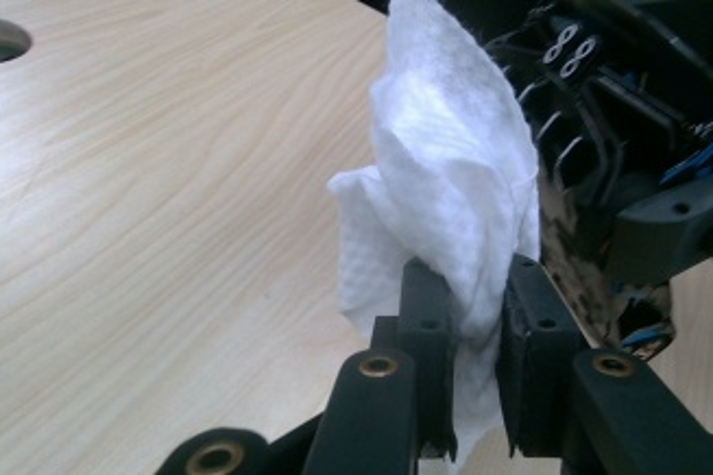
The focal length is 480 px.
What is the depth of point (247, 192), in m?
0.256
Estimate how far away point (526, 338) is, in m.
0.076
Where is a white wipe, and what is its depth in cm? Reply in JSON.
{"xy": [437, 205], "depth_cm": 9.2}
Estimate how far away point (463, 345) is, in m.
0.095
